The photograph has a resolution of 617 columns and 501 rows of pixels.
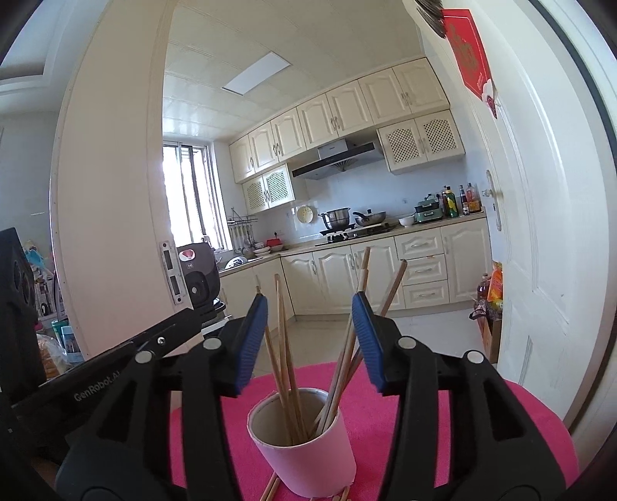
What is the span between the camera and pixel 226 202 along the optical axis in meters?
2.794

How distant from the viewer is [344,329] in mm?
2085

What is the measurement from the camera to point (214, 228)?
272.8cm

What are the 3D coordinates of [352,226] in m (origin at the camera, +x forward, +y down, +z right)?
(2.452, -0.119, 0.438)

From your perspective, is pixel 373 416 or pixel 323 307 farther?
pixel 323 307

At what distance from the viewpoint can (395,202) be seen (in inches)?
92.31

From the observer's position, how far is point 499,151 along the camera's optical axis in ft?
1.780

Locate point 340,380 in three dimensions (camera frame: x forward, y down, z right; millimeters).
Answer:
(154, 107, 23)

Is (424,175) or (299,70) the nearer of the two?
(299,70)

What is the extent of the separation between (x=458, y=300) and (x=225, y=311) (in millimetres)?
1820

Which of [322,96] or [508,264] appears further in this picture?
[322,96]

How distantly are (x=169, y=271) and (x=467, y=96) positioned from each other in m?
1.131

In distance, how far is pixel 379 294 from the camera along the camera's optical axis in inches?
81.88

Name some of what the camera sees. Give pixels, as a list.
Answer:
- chopsticks (285, 347)

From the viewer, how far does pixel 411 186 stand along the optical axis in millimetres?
2224

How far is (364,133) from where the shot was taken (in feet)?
7.085

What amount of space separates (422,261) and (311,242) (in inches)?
49.67

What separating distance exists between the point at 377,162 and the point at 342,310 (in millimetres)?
1577
